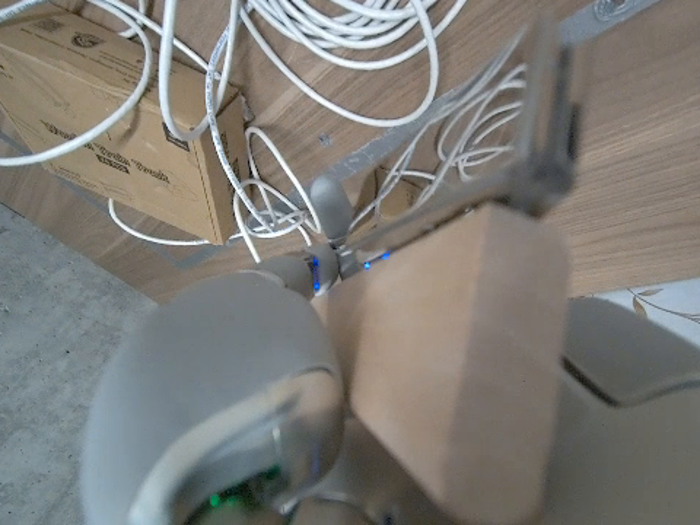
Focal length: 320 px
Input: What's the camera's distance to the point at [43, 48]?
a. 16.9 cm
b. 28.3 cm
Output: b.
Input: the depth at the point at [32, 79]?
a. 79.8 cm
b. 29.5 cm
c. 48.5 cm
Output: b.
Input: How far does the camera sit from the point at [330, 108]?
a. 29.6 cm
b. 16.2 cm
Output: a.
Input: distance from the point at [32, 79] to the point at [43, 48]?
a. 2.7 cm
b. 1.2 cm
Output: a.
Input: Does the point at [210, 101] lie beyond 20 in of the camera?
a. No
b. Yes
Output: a.
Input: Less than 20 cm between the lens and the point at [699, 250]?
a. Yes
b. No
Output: b.
